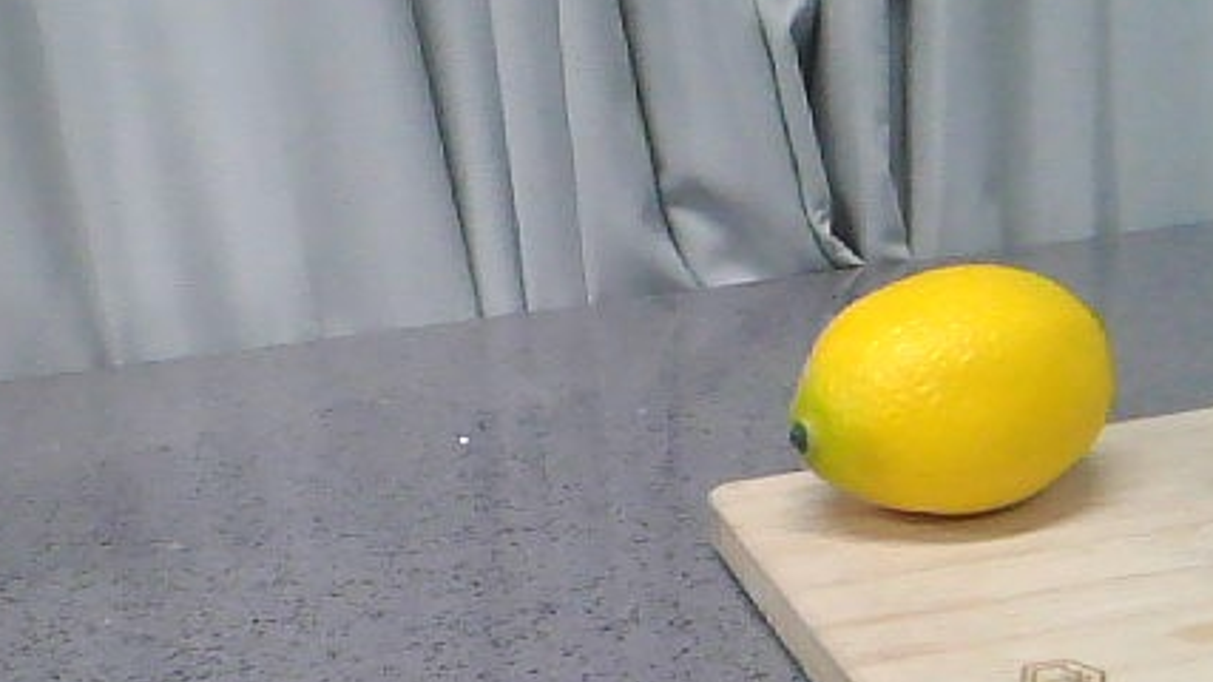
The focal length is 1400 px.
Imagine wiping the image blank with a sideways stroke beginning at the right border. Does the lemon vanish ahead of the centre point?
Yes
After turning this image 90 degrees to the right, is the lemon in the top or bottom half?
Bottom
